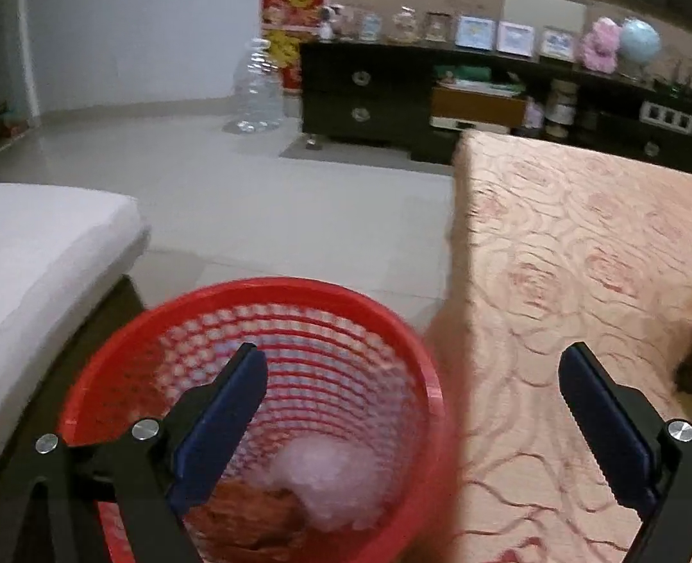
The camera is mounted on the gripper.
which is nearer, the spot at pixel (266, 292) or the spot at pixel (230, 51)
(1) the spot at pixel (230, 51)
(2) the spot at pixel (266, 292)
(2) the spot at pixel (266, 292)
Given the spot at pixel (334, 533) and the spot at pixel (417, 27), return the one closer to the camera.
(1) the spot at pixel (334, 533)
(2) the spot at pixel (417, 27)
(1) the spot at pixel (334, 533)
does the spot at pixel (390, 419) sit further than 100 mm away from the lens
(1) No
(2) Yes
(2) Yes
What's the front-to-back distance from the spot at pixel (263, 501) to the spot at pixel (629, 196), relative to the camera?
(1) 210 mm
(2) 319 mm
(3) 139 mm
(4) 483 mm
(1) 210 mm
